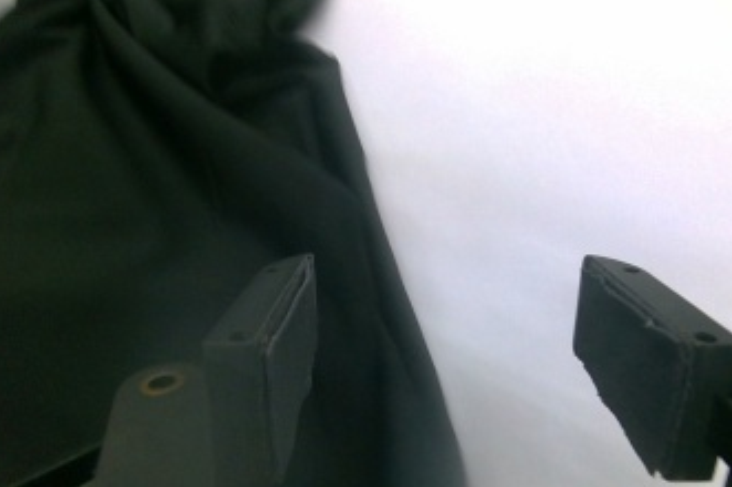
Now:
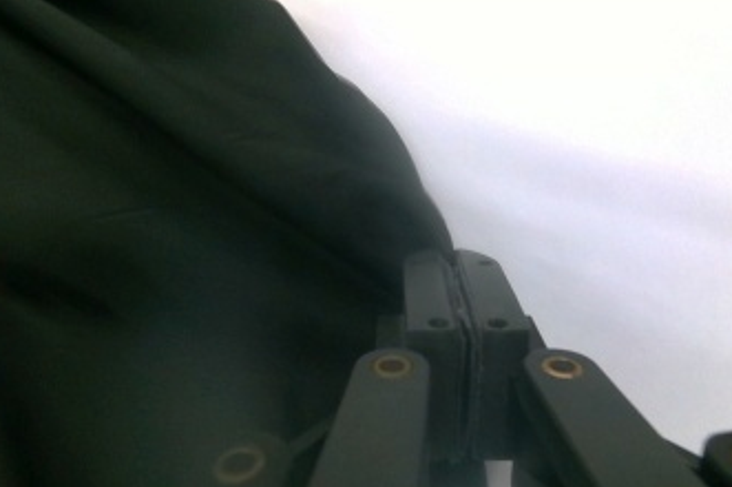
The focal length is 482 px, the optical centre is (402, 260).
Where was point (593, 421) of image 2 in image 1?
on the gripper
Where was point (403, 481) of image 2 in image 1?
on the gripper
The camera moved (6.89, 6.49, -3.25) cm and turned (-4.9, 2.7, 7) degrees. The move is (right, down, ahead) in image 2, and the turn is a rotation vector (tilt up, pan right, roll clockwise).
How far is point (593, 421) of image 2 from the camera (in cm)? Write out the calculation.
Match in image 1: it moves with the camera, so can't triangulate
Estimated depth ≈ 5.9 cm
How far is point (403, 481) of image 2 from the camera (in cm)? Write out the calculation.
Match in image 1: it moves with the camera, so can't triangulate
Estimated depth ≈ 5.1 cm
